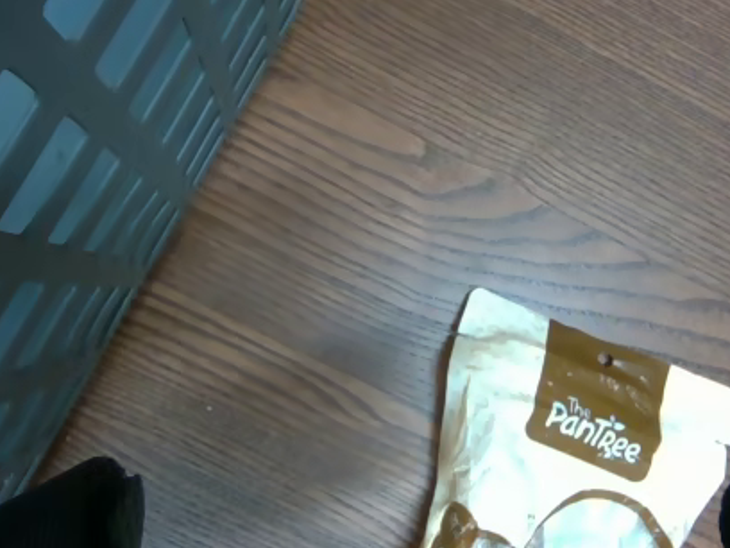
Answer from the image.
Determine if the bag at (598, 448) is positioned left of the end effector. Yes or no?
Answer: No
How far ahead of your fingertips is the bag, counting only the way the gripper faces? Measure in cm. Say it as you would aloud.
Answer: Fifteen centimetres
